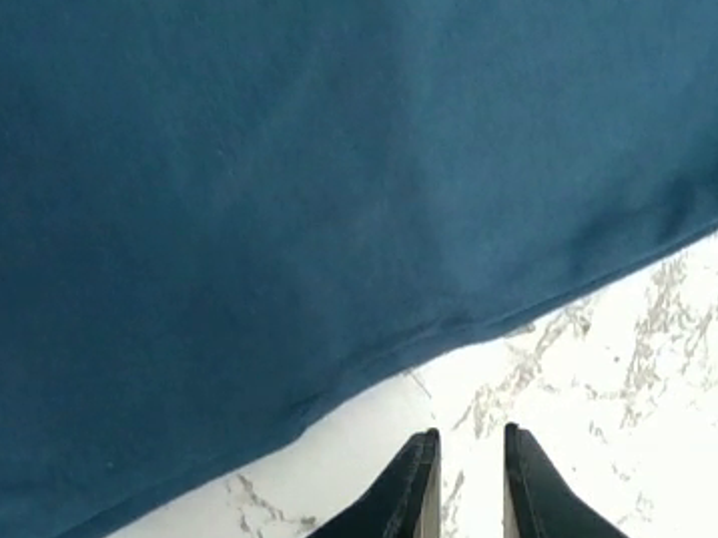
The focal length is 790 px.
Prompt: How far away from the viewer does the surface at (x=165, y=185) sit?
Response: Approx. 5.7 inches

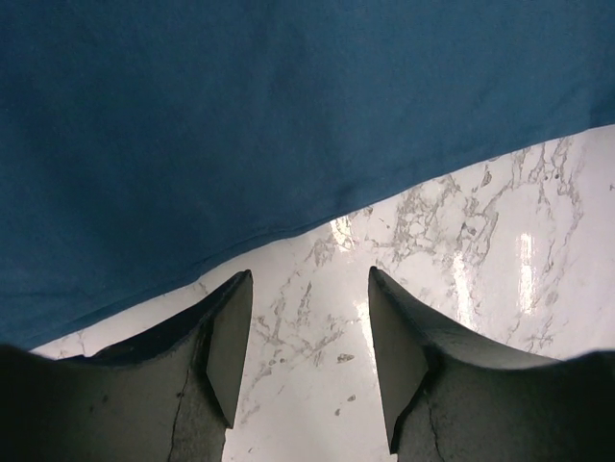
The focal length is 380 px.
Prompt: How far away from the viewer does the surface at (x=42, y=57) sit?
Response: Approx. 4.6 inches

